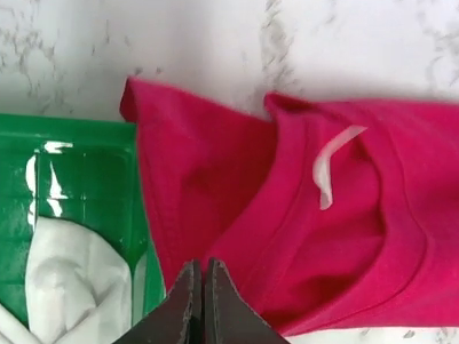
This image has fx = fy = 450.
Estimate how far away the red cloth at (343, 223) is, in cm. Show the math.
Physical size ≈ 15.3 cm
Edge pixels: (336, 326), (353, 102)
Size in pixels = √((353 − 336)² + (326 − 102)²) = 225 px
Distance = focal length × physical size / size in pixels = 450 × 15.3 / 225 = 30.6 cm
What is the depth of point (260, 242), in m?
0.249
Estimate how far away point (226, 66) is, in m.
0.289
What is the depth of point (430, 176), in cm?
31.7
